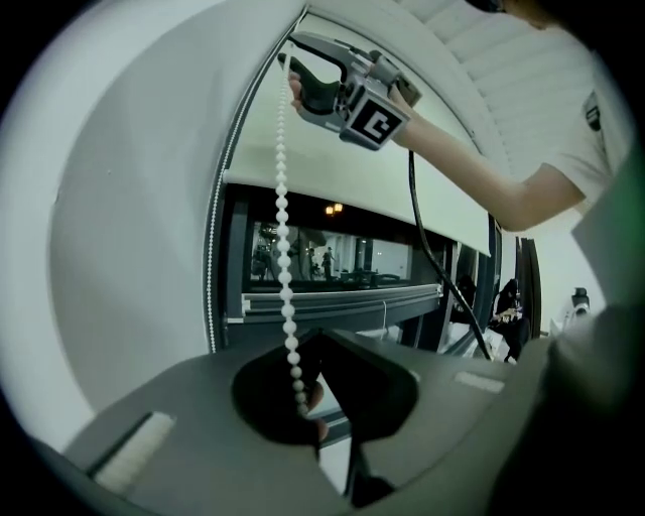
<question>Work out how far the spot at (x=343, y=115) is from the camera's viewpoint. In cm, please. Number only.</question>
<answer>14.1</answer>
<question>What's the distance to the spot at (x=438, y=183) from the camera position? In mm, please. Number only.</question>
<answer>435</answer>
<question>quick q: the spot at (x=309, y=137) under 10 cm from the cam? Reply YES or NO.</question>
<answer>NO.</answer>
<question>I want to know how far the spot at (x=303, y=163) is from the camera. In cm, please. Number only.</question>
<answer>24.2</answer>
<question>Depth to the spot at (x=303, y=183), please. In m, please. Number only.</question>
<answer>0.244</answer>
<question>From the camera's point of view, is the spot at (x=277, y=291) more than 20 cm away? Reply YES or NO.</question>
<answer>YES.</answer>
